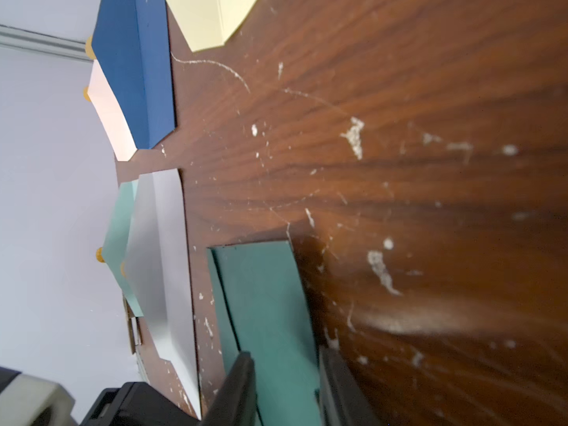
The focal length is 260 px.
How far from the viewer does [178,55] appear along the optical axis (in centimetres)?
21.8

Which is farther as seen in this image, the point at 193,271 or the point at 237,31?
the point at 193,271

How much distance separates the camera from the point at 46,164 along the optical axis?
617 mm

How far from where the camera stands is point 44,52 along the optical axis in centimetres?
62.1

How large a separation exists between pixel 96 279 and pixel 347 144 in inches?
31.26

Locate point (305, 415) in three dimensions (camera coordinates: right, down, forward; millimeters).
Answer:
(9, 82, 113)

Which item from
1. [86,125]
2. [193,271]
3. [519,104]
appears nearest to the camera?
[519,104]

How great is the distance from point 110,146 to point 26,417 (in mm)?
726

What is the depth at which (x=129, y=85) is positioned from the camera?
0.990ft

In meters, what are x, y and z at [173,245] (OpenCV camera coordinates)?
(-0.111, 0.031, 0.259)

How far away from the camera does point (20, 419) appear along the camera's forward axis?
0.369 ft

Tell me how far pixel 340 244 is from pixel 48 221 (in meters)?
0.789

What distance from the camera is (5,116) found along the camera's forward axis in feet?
1.897

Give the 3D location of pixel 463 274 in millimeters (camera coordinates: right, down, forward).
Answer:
(43, 14, 64)

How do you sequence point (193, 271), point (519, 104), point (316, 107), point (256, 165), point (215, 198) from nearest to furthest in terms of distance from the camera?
point (519, 104)
point (316, 107)
point (256, 165)
point (215, 198)
point (193, 271)

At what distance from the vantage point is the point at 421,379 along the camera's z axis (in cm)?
7.3

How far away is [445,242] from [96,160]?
2.704 ft

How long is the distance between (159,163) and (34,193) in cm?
55.6

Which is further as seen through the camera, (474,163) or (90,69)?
(90,69)

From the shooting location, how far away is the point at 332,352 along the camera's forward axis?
0.293 ft

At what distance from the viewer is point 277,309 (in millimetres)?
124

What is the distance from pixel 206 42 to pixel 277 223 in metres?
0.116

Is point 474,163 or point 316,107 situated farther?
point 316,107
